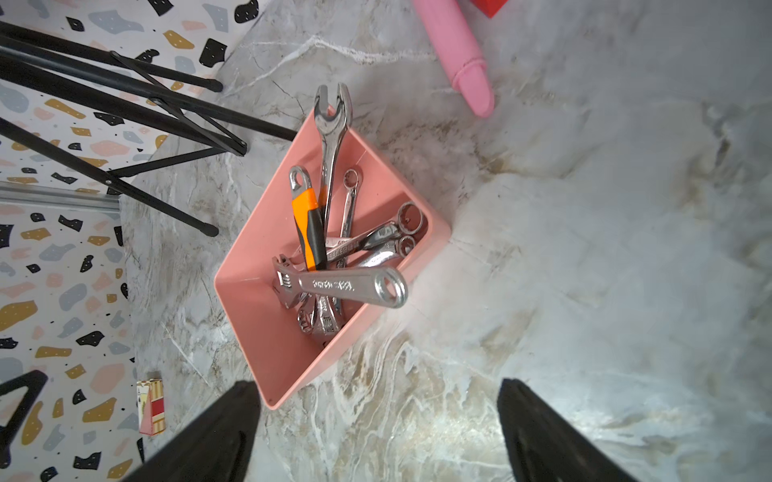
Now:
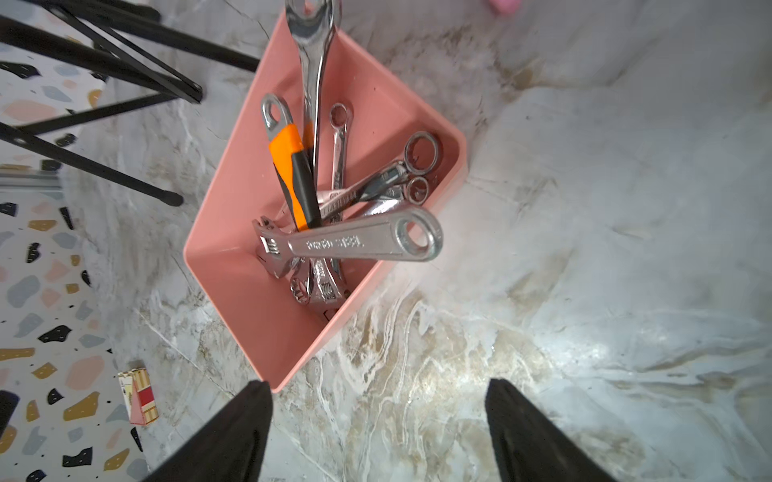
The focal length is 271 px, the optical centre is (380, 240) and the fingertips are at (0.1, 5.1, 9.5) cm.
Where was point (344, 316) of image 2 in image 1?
[337, 347]
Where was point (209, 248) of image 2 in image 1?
[235, 277]
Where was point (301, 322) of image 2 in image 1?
[303, 350]
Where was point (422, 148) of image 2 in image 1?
[412, 213]
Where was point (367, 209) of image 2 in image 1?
[367, 257]
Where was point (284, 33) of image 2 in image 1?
[311, 124]
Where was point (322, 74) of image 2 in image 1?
[336, 153]
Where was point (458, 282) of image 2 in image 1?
[439, 328]
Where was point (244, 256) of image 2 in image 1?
[262, 286]
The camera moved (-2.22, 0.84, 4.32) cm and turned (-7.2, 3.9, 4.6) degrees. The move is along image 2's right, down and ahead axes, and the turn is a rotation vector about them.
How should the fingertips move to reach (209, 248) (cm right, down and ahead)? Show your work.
In image 1: (235, 277)
Lens distortion: small
Corrected for the turn = (235, 277) rotated by (7.2, -3.9, -4.6) degrees = (215, 256)
Shift in y = 256 − 248 = 8 px, too small to triangulate
Estimated depth ≈ 27.1 cm
Right of the camera = (x − centre x) × depth ÷ focal length = (209 − 380) × 27.1 ÷ 271 = -17.1 cm
Down from the camera = (y − centre y) × depth ÷ focal length = (248 − 240) × 27.1 ÷ 271 = 0.8 cm
Offset = (right, down, depth) − fingertips = (-17.1, 0.8, 27.1) − (0.1, 5.1, 9.5) = (-17.2, -4.3, 17.6) cm
Is that point where the fingertips would close? no
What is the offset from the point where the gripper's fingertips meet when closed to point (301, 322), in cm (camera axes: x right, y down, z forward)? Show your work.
In image 1: (303, 350)
Lens distortion: small
Corrected for the turn = (303, 350) rotated by (7.2, -3.9, -4.6) degrees = (294, 320)
Shift in x = 294 − 301 = -7 px, too small to triangulate
Estimated depth ≈ 27.4 cm
Right of the camera ≈ -8.0 cm
Down from the camera ≈ 7.8 cm
Offset = (right, down, depth) − fingertips = (-8.0, 7.8, 27.4) − (0.1, 5.1, 9.5) = (-8.1, 2.7, 17.9) cm
Is that point where the fingertips would close? no
